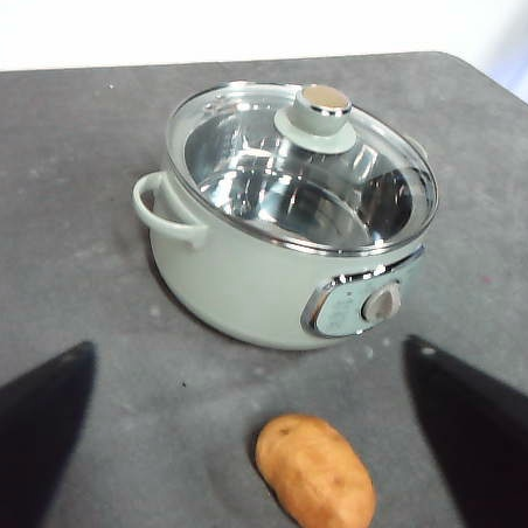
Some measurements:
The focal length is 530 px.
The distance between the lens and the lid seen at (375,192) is 0.532 metres.
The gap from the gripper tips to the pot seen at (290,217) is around 0.443 metres.
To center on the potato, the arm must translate right.
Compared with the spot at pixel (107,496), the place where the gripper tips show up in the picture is higher.
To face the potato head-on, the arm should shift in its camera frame down.
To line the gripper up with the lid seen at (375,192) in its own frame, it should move 0.126 metres to the right and 0.061 metres down.
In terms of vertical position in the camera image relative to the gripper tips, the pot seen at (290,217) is further up.
